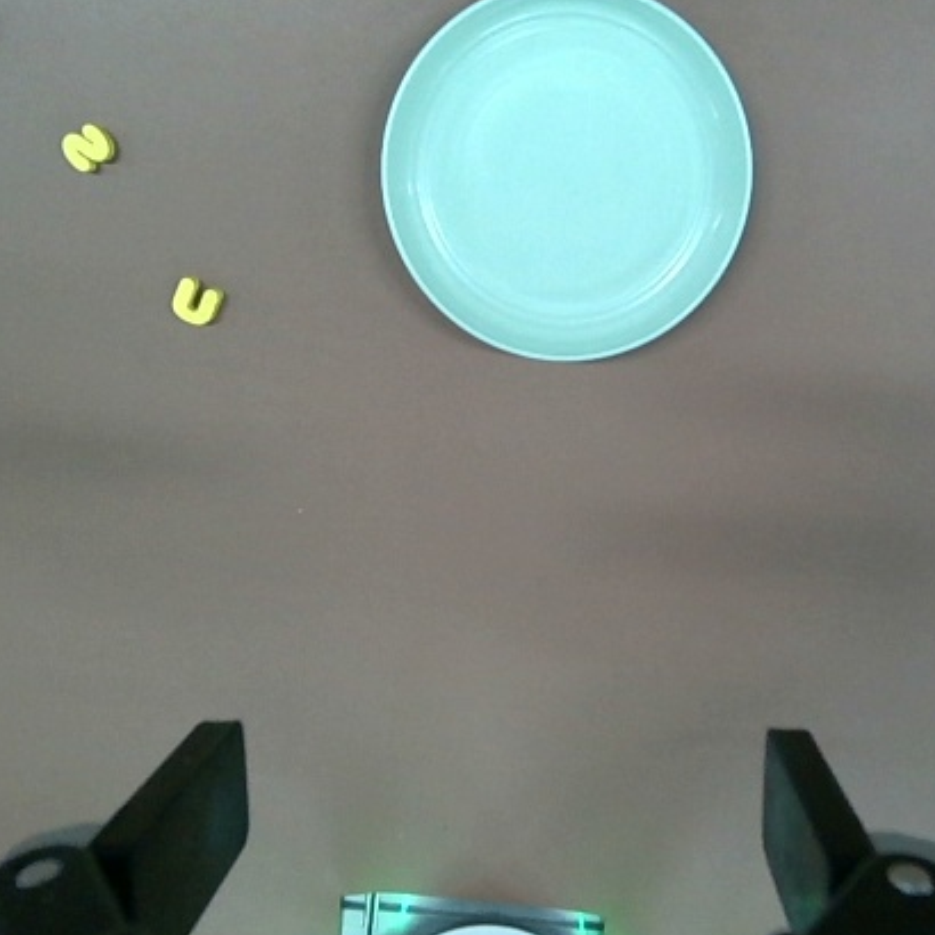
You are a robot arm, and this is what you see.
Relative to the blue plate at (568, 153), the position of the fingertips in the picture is lower.
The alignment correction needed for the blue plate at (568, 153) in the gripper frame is 13mm right and 171mm up.
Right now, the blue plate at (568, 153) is 386mm from the gripper tips.
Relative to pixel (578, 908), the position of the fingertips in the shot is higher.
